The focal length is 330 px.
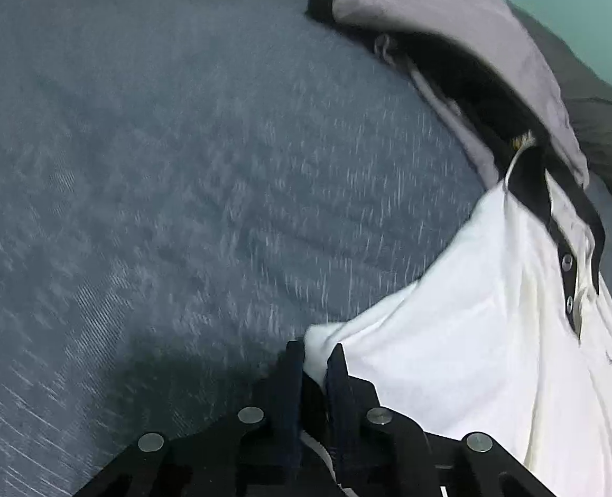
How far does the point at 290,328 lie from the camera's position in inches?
5.87

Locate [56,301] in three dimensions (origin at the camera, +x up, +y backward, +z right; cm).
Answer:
(-2.2, -11.2, -11.2)

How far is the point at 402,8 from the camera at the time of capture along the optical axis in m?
0.300

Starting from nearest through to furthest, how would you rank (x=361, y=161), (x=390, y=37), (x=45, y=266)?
(x=45, y=266) → (x=361, y=161) → (x=390, y=37)

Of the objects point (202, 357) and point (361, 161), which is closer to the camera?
point (202, 357)

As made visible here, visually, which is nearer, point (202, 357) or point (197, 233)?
point (202, 357)

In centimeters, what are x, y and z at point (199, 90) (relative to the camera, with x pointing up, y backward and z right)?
(11.8, -21.1, -7.9)

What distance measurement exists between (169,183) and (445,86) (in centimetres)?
34.1

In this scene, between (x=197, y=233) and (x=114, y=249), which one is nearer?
(x=114, y=249)

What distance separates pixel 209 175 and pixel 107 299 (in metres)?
0.090

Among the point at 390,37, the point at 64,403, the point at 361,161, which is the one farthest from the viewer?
the point at 390,37

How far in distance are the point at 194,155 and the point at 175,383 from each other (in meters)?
0.127

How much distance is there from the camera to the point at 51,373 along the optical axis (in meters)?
0.097

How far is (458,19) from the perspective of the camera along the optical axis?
0.287 m

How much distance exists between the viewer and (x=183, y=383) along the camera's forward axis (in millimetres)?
119

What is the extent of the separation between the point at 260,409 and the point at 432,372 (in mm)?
111

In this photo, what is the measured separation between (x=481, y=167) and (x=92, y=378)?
0.360m

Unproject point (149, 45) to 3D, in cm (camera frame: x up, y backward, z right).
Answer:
(18.0, -21.9, -13.7)

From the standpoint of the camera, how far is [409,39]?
1.050ft

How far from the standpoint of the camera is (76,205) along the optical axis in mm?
136

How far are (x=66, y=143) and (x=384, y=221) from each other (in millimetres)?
210

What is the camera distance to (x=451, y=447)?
0.065 metres

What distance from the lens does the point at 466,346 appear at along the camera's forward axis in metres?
0.168
